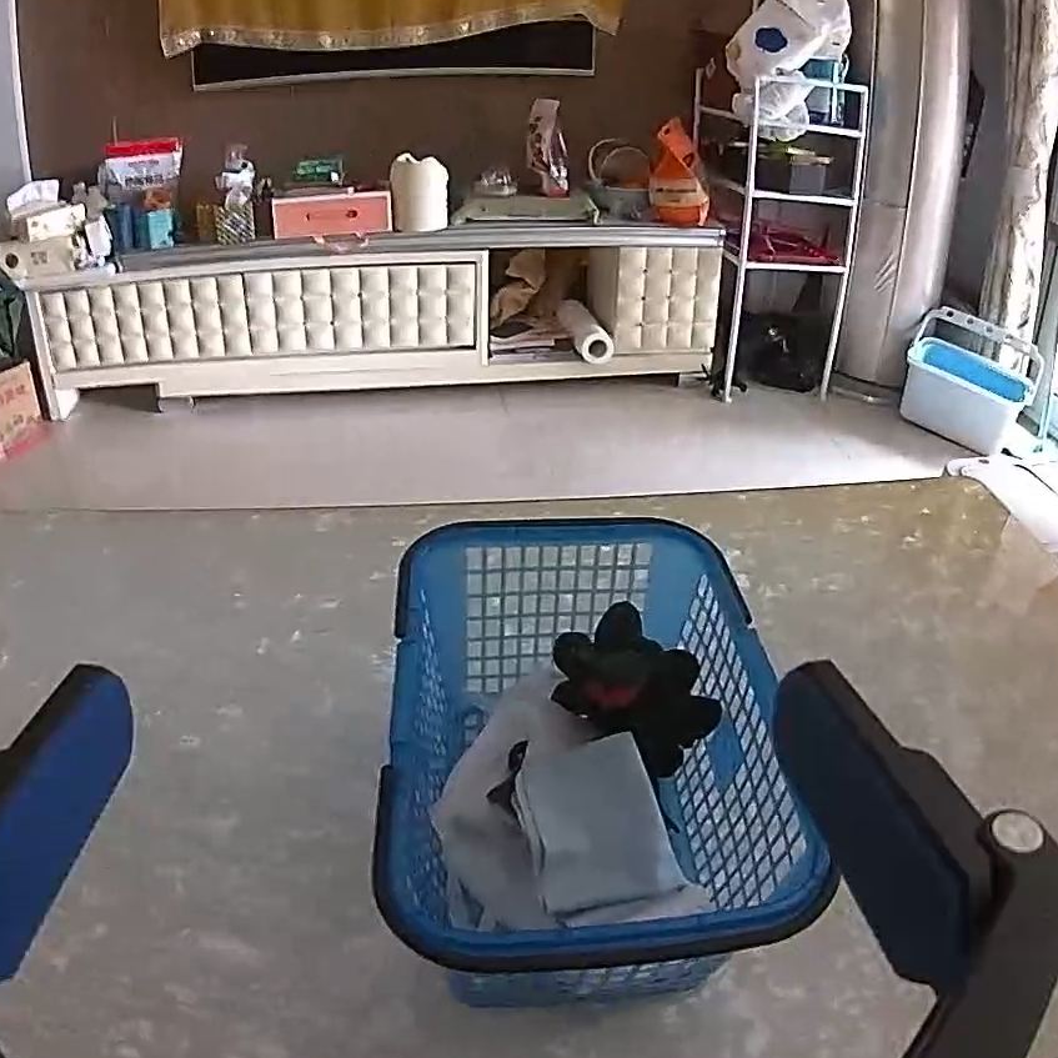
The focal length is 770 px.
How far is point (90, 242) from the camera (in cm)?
154.9
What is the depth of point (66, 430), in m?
1.707
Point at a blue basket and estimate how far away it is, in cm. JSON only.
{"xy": [487, 597], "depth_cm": 44.0}
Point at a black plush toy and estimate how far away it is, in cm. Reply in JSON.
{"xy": [626, 681], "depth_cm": 32.3}
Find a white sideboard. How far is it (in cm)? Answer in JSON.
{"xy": [384, 310], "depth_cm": 172.4}
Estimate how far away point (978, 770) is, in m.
0.381
